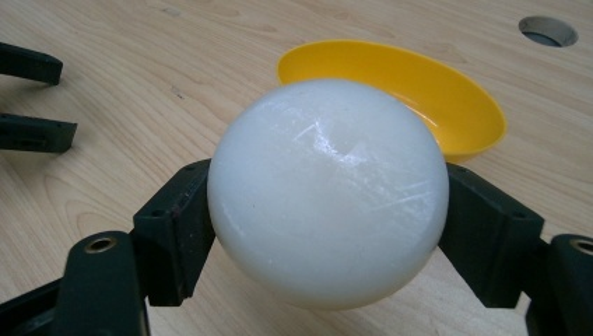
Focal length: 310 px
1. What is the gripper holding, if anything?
A round white object
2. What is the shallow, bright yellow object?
It is a yellow bowl.
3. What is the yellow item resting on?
A wooden table
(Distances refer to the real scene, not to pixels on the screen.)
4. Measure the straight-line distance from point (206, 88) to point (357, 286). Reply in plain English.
I'd say 22.3 cm.
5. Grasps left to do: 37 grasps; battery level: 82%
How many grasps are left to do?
37 grasps
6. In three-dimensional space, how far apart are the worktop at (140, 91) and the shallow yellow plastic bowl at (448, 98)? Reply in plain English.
approx 23.2 cm
